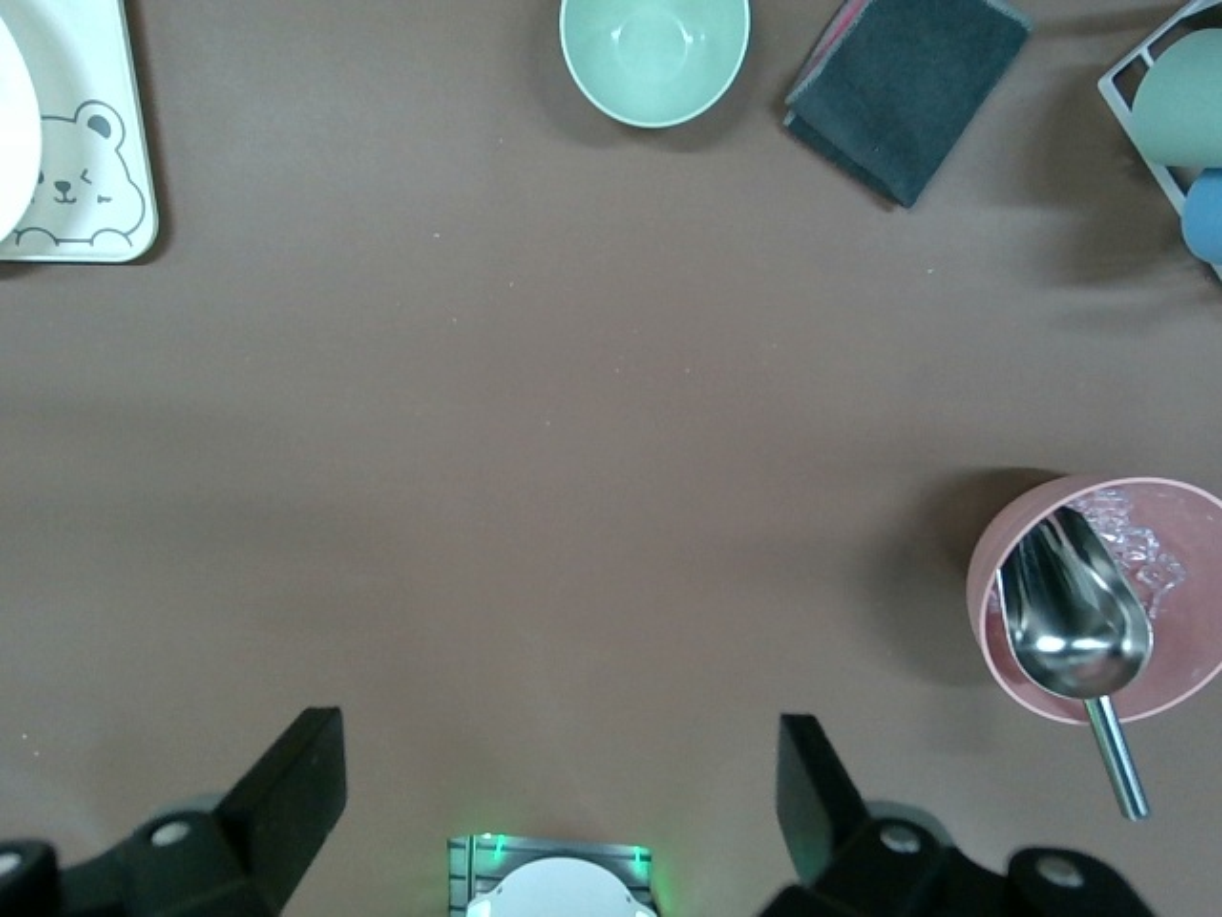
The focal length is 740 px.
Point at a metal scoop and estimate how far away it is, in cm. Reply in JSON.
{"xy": [1079, 635], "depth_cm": 55.7}
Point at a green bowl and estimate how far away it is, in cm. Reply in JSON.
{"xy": [652, 62], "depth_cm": 51.5}
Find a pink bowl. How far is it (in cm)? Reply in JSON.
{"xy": [1180, 514], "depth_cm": 56.6}
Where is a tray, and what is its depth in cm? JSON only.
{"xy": [90, 211], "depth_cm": 55.0}
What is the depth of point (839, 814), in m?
0.114
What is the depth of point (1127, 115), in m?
0.523
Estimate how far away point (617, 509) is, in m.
0.615
